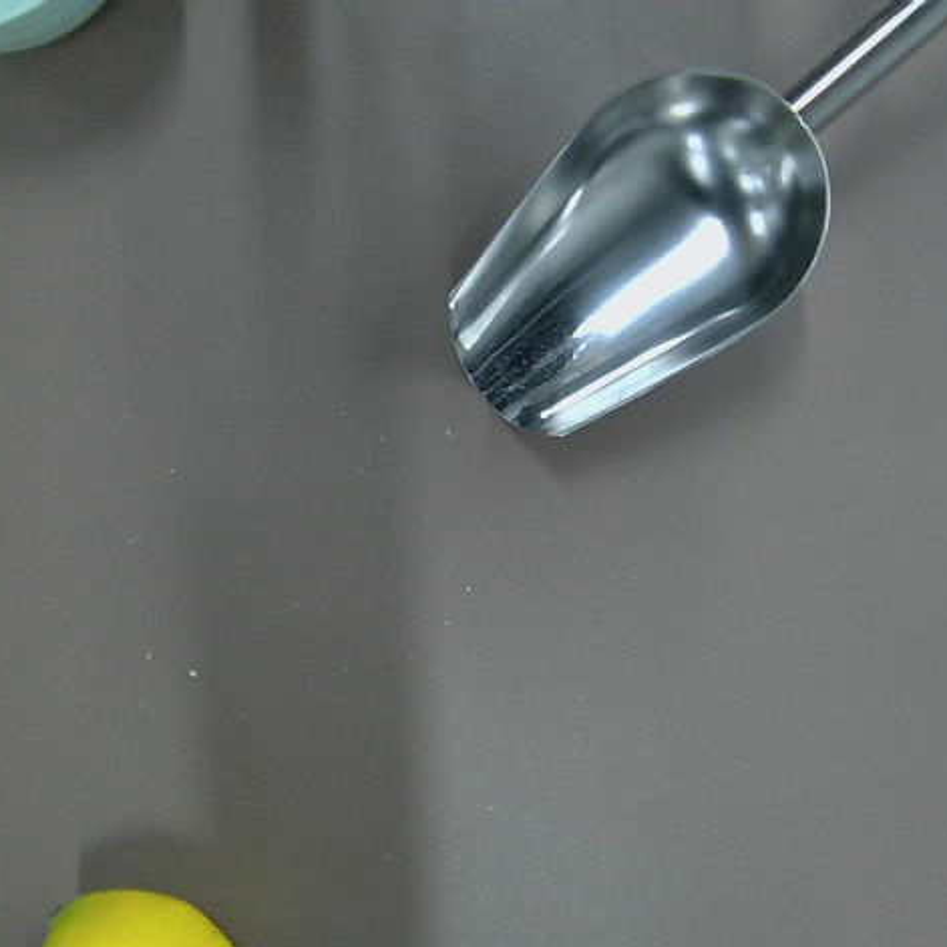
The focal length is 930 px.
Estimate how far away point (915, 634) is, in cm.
35.6
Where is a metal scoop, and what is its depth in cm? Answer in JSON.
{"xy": [672, 226], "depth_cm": 33.8}
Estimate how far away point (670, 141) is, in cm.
33.5
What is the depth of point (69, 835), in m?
0.381
